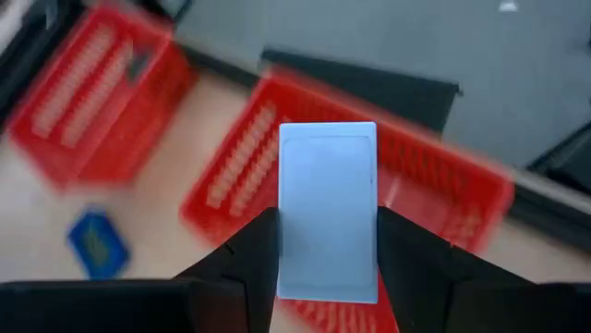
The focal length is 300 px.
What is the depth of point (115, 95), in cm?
30.7
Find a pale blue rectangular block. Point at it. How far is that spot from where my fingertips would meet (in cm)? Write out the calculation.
Where the fingertips would meet: at (326, 218), depth ~ 10.9 cm
Pale blue rectangular block: at (329, 208), depth ~ 10.3 cm
Forward = object depth - fingertip depth = 10.3 - 10.9 = -0.6 cm
Right of the fingertips ~ 0.0 cm
Down from the fingertips ~ -0.4 cm
Total distance = sqrt(forward**2 + right**2 + down**2) = sqrt((-0.6)**2 + 0.0**2 + (-0.4)**2) = 0.7 cm
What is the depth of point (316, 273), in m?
0.10
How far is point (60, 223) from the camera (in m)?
0.29
